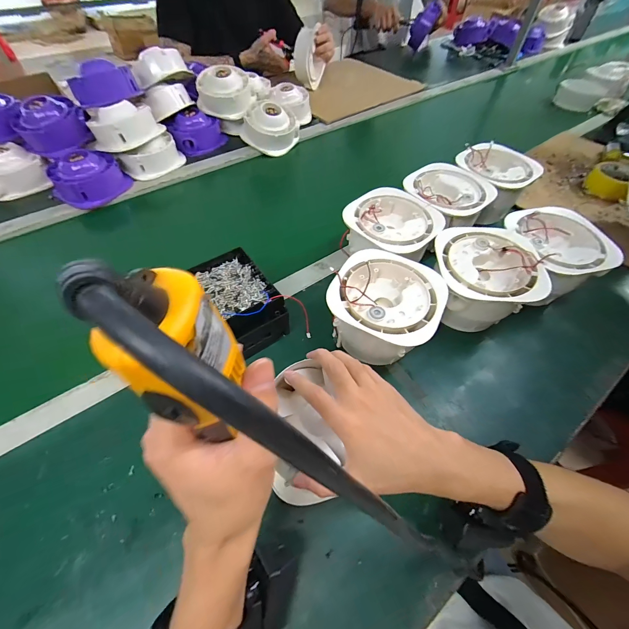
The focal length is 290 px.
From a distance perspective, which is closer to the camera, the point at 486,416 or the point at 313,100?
the point at 486,416

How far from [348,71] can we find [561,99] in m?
1.029

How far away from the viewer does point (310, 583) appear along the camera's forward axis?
11.26 inches

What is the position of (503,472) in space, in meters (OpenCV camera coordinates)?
(0.161, 0.134, 0.251)

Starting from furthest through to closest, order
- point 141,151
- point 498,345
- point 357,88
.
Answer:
point 357,88
point 141,151
point 498,345

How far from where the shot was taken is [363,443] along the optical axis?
247 millimetres

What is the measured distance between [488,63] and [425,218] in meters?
1.680

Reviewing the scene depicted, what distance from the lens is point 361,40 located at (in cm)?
167.9

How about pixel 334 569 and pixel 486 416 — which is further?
pixel 486 416

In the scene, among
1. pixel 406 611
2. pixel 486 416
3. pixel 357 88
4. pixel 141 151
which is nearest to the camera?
pixel 406 611

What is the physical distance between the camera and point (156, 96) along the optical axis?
70.4 cm

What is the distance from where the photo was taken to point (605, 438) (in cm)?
71.5

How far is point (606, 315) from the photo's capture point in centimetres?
46.5

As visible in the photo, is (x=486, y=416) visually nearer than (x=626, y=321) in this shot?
Yes

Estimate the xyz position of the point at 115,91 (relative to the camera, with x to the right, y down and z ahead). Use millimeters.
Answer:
(-428, -479, 632)

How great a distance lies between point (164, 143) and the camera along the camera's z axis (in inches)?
27.29

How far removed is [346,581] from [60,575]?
10.96 inches

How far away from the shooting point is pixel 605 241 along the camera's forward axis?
17.40 inches

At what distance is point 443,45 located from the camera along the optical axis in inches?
61.54

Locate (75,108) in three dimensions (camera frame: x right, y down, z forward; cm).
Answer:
(-51.1, -44.0, 63.1)

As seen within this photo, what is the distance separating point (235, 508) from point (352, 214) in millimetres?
428

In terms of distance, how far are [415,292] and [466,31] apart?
1925 mm

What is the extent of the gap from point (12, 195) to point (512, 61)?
6.555 feet
